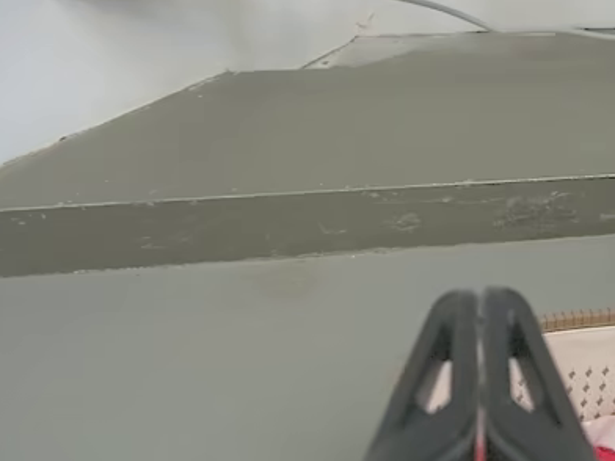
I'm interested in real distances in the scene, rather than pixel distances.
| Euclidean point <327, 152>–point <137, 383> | 11.3 in |
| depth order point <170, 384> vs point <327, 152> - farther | point <327, 152> |
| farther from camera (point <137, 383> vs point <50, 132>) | point <50, 132> |
